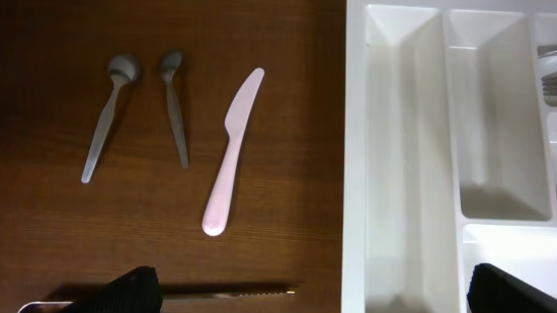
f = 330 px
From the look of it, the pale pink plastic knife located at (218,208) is 30.3 cm from the camera.
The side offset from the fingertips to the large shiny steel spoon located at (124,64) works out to 19.5 cm left.
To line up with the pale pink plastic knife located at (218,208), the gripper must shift left.
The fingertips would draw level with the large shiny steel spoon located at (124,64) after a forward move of 27.2 cm.
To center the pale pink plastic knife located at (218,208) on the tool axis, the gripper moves 9.0 cm left and 9.5 cm down.
